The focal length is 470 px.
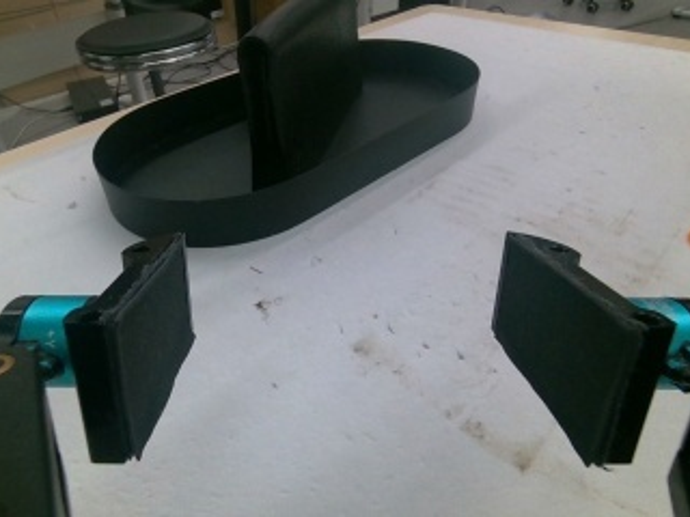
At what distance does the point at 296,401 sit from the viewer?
17.6cm

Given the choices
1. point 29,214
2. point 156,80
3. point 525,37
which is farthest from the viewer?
point 156,80

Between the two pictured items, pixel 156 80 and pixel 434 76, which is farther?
pixel 156 80

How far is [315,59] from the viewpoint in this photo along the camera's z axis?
279 millimetres

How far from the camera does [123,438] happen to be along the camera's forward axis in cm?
7.2

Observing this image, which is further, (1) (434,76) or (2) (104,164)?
(1) (434,76)

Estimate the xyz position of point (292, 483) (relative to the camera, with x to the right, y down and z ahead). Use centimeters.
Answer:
(-1.8, 7.4, 15.3)

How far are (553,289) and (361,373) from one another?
10.7cm

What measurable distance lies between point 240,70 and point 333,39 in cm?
11.1

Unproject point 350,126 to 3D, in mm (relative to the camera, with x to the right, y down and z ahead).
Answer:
(3, -100, 355)

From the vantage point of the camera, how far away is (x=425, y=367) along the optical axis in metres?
0.189

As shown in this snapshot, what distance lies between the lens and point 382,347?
196 mm

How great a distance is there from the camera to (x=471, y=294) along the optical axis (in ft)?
0.722

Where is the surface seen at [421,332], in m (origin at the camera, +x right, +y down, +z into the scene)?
(0.032, 0.032, 0.202)

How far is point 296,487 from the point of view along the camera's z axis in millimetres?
151

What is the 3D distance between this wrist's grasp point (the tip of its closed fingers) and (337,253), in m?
0.129

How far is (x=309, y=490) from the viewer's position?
0.151m

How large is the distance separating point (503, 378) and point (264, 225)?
13.5 cm

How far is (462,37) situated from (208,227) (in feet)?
1.361

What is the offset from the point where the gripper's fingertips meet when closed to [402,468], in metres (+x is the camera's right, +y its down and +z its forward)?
(0.020, 0.062, 0.043)

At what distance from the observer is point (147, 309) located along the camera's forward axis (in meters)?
0.080

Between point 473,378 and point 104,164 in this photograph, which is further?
point 104,164

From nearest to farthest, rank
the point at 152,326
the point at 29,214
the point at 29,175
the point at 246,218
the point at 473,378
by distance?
the point at 152,326, the point at 473,378, the point at 246,218, the point at 29,214, the point at 29,175

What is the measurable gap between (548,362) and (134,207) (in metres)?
0.214

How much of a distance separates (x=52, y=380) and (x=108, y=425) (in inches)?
0.52

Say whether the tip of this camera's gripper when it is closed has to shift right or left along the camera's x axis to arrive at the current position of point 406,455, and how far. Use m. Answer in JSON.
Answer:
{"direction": "right", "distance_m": 0.021}

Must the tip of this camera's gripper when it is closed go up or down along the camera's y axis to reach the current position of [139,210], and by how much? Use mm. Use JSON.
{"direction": "up", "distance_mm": 33}
